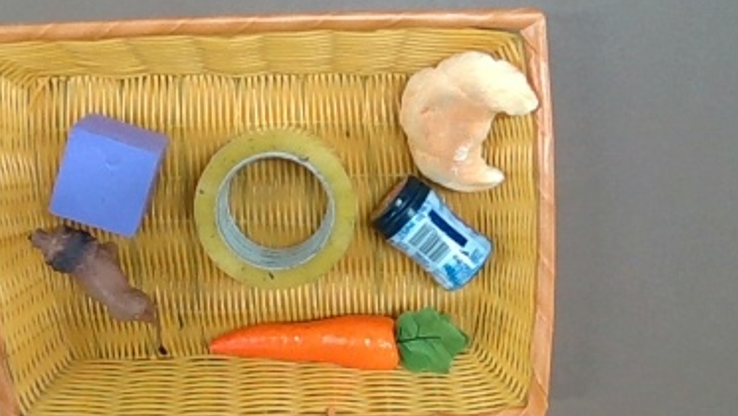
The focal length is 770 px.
> What's the depth of the tape in this frame? Round it.
Around 21 inches
> If you measured straight from the brown basket near (200, 82) to the tape near (262, 266) with a ruler, what would you get? Round it.
Around 5 inches
> Not the length, the width: how wide is the tape? Round it.
Around 4 inches
